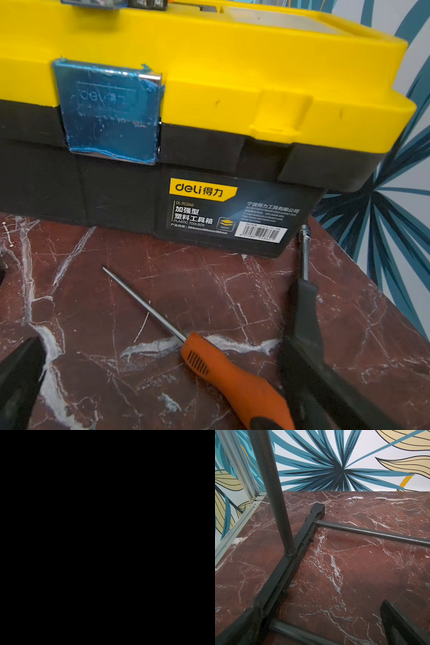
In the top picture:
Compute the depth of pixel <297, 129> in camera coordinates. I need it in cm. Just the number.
16.1
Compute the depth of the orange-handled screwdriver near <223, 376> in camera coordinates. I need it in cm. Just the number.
16.6
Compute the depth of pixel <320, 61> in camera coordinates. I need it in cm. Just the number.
15.0
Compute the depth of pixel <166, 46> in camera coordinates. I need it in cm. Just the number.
13.3
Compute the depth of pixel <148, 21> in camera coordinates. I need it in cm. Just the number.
12.6
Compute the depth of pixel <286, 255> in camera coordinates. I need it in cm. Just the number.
28.2
